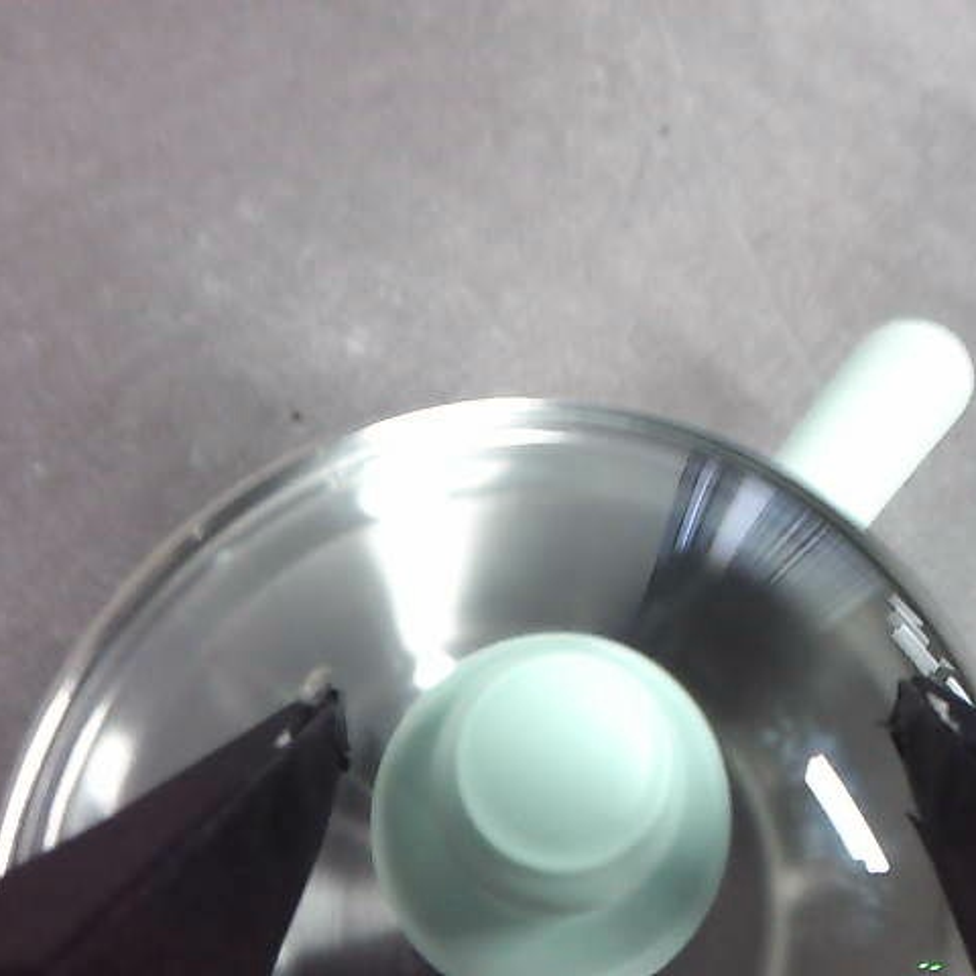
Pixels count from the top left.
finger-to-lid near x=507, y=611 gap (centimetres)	8
